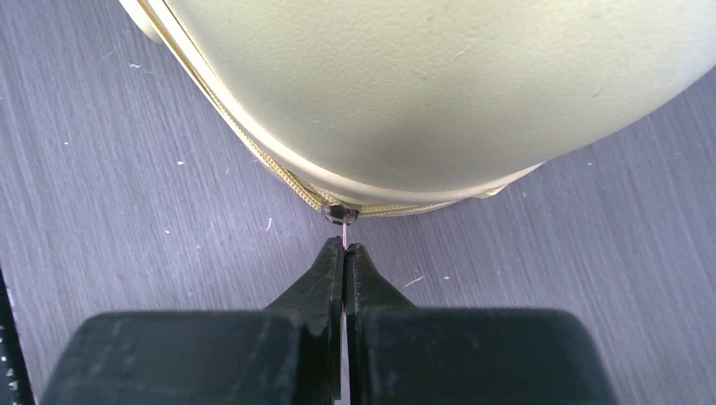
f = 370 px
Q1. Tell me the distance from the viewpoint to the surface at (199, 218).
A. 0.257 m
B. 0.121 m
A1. A.

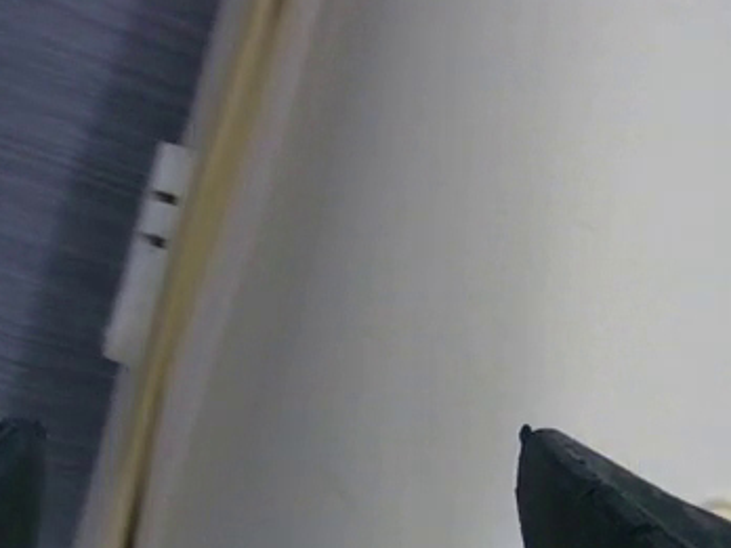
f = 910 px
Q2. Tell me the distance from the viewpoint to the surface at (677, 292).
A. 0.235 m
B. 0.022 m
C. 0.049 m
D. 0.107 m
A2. A.

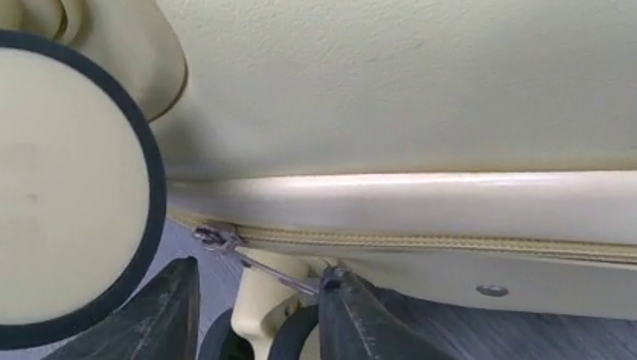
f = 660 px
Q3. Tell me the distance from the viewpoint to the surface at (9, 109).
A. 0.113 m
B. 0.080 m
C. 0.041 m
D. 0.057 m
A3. A.

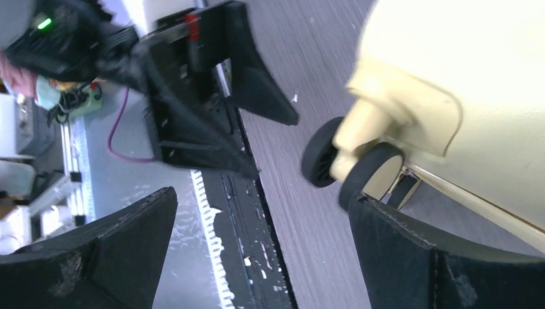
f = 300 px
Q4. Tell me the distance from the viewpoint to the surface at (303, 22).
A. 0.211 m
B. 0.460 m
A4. B.

